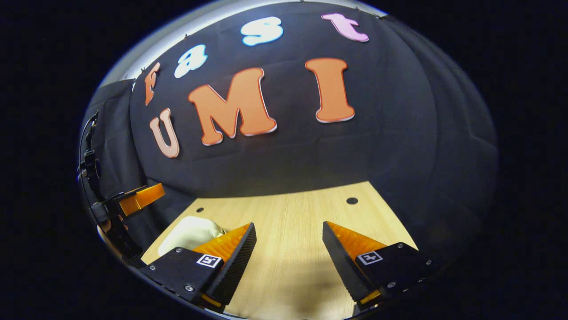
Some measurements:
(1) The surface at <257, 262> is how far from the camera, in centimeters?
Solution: Close to 36.2 cm.
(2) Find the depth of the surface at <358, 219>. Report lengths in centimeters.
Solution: 44.9 cm.
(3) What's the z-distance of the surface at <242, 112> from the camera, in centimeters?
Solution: Estimated at 52.3 cm.
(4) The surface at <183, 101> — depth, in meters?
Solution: Looks like 0.493 m.
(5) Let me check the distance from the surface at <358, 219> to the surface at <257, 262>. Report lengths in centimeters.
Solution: Straight line: 40.5 cm.
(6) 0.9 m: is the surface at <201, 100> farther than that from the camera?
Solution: no
